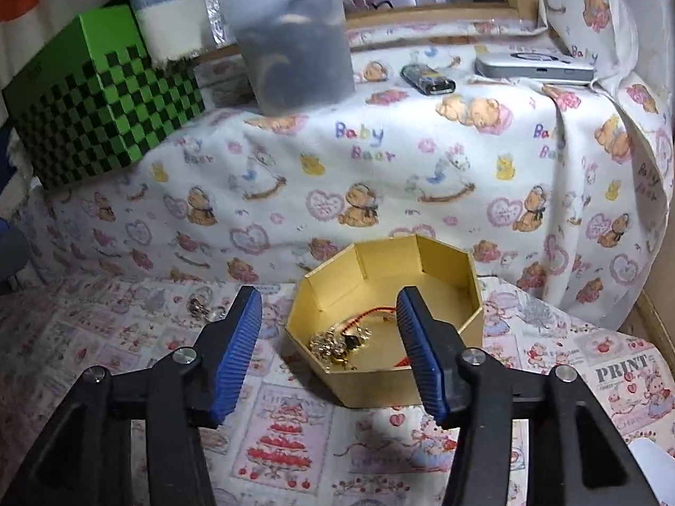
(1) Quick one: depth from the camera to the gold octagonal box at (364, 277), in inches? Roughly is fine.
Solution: 10
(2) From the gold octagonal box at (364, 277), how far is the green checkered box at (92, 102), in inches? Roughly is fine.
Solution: 10
